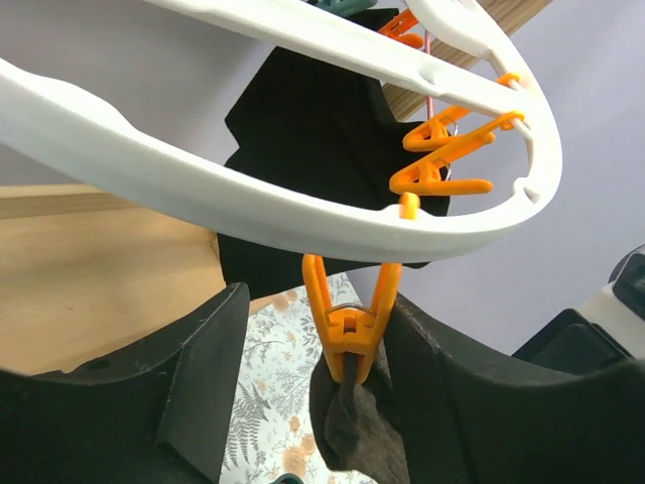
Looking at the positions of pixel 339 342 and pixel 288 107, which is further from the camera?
pixel 288 107

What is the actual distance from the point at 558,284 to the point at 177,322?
30.67 inches

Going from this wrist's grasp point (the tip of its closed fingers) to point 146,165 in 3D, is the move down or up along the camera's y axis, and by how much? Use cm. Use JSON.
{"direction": "up", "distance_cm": 3.2}

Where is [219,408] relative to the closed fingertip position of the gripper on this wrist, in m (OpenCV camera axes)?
(-0.025, 0.028, -0.039)

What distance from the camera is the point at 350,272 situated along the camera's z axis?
0.947 m

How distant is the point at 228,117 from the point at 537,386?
57.9 cm

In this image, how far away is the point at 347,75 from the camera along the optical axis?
1.202ft

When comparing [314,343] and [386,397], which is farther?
[314,343]

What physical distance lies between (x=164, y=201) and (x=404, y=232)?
5.3 cm

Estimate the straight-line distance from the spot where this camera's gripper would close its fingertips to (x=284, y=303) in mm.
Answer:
598

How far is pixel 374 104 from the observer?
336 millimetres

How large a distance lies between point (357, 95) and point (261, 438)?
0.477 metres

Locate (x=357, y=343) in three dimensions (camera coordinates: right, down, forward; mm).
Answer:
(13, 31, 124)

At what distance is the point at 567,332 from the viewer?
7.80 inches

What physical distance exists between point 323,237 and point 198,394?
0.046 m

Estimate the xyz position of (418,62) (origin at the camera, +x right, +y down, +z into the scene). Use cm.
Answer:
(4.3, -7.5, 16.1)

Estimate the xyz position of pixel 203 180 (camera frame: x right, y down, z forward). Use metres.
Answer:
(-0.021, -0.012, 0.073)

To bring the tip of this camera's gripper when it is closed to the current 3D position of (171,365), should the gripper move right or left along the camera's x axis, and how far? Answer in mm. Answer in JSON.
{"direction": "left", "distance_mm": 26}

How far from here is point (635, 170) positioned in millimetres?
629

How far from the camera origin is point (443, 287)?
837mm

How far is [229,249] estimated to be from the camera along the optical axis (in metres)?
0.443

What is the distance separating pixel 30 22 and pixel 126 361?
40.9 cm

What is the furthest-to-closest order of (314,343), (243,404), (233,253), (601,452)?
(314,343) > (243,404) > (233,253) > (601,452)

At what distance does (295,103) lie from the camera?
42.9 centimetres

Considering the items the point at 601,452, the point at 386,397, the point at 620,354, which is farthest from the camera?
the point at 620,354

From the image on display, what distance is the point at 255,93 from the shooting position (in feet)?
1.658

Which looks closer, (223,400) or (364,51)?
(223,400)
